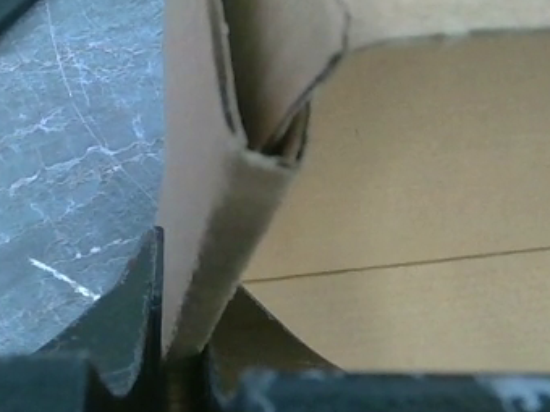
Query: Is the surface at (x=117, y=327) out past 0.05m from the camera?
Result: Yes
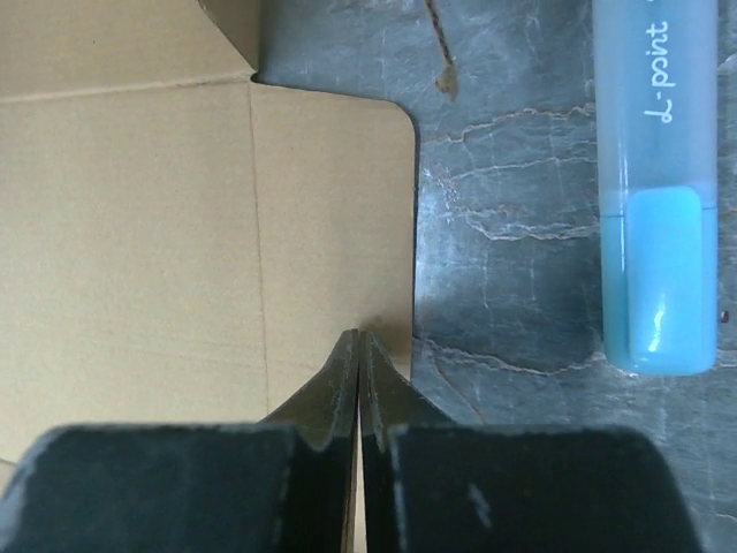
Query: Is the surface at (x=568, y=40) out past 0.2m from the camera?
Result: No
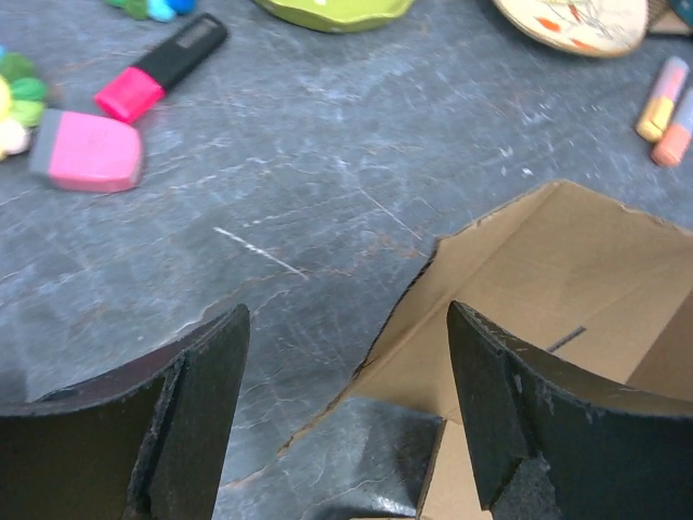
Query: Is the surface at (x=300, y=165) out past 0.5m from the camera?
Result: No
